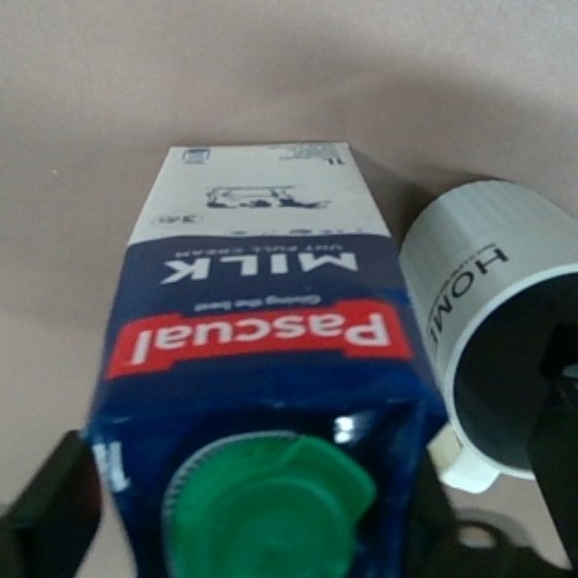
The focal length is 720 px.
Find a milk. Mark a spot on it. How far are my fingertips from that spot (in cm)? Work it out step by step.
Where the fingertips would meet: at (243, 492), depth ≈ 16.4 cm
Milk: at (255, 307), depth ≈ 15.0 cm
Forward = object depth − fingertip depth = 15.0 − 16.4 = -1.4 cm
Right of the fingertips ≈ 0.4 cm
Down from the fingertips ≈ -4.4 cm
Straight-line distance = √(forward² + right² + down²) = √((-1.4)² + 0.4² + (-4.4)²) = 4.6 cm
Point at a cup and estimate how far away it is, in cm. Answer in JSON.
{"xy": [505, 261], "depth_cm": 22.4}
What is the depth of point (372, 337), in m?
0.137
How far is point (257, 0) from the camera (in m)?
0.274
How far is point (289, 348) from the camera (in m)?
0.134
